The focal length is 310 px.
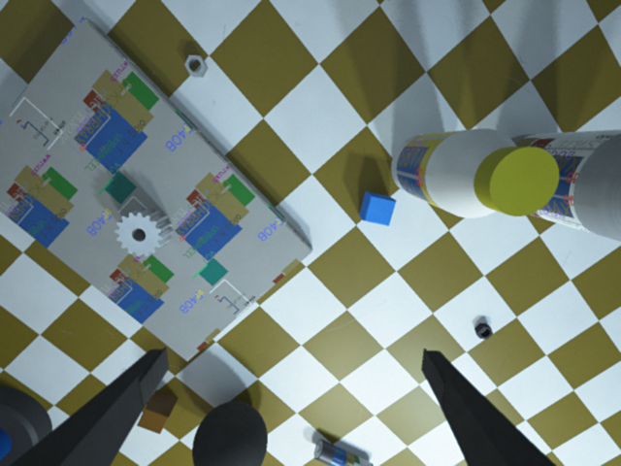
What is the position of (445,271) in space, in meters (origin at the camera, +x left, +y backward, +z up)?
(-0.122, -0.275, -0.034)

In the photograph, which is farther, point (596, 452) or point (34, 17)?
point (596, 452)

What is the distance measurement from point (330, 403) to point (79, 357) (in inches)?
9.75

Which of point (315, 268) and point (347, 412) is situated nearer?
point (315, 268)

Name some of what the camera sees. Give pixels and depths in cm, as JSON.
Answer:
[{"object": "block", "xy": [377, 209], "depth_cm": 23.6}, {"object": "book", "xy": [122, 162], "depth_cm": 22.9}, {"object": "gear", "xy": [151, 227], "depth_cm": 22.3}, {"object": "ball", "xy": [231, 437], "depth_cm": 25.5}, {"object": "bottle", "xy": [475, 173], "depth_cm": 14.3}, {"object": "nut", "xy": [191, 61], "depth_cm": 22.1}]

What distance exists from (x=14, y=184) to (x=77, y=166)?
0.170ft

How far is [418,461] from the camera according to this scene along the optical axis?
33.6 centimetres

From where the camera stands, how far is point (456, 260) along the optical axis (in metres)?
0.272

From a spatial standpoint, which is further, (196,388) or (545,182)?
(196,388)

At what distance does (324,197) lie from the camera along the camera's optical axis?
25.4 centimetres

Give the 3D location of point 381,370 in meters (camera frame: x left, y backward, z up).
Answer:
(-0.071, -0.302, -0.136)

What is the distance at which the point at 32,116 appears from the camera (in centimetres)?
21.9

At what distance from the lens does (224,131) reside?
23.8 centimetres

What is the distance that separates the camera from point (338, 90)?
0.761 feet

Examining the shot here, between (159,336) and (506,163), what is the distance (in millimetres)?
285

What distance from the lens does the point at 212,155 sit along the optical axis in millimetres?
229

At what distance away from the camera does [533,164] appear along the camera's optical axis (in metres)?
0.130
